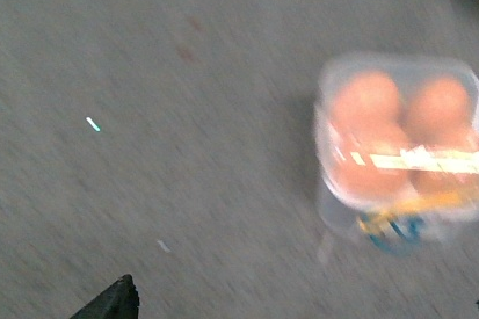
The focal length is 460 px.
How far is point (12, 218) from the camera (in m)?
0.27
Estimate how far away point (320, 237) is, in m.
0.27
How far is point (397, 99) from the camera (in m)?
0.28
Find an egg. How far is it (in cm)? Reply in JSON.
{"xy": [438, 108], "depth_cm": 27.1}
